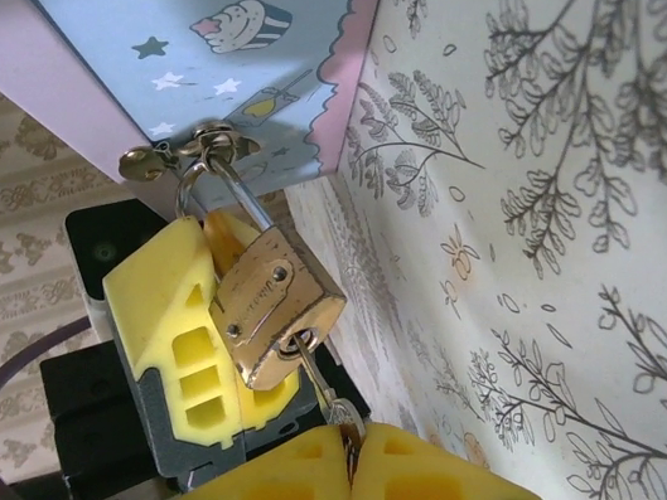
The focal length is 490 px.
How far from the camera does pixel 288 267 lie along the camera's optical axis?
11.4cm

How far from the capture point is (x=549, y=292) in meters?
0.074

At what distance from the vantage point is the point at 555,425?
8.5 centimetres

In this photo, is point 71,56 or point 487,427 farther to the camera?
point 487,427

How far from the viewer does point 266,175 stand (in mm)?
202

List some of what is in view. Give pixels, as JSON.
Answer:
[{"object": "key", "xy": [318, 383]}]

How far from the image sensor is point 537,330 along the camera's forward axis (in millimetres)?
81

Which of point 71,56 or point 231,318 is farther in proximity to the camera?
point 231,318

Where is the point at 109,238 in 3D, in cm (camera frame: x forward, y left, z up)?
(20.8, 9.4, 0.5)

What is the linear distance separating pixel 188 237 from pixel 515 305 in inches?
3.14

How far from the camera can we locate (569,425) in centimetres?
8.0

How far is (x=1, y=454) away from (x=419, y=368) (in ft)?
2.660

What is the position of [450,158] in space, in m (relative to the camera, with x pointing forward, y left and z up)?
(0.094, -0.022, 0.018)

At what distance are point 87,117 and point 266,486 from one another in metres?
0.095

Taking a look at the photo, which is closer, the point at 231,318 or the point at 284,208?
the point at 231,318

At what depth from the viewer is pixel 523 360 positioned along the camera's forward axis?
0.090 meters

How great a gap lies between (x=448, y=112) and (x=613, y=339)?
48 millimetres

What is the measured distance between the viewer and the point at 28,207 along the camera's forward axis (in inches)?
27.11
